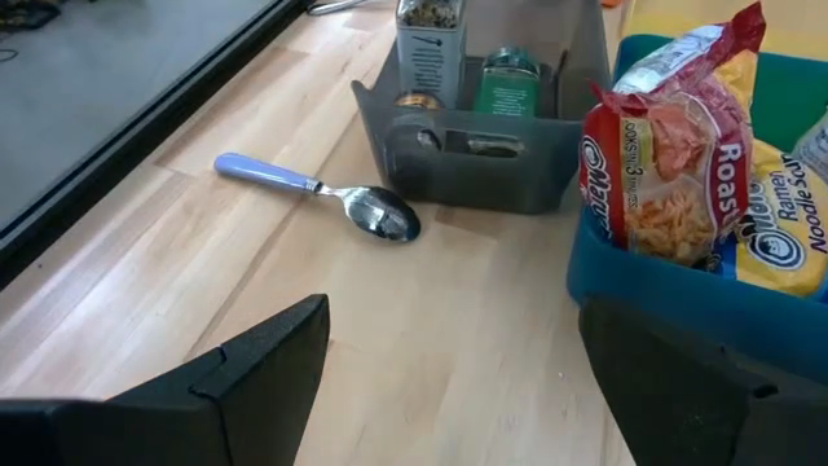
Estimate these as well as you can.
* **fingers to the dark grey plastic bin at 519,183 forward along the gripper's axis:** 14.9 cm
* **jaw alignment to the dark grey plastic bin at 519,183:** right 5.0 cm; up 0.0 cm
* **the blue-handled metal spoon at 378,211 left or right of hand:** left
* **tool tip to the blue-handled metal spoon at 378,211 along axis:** 15.6 cm
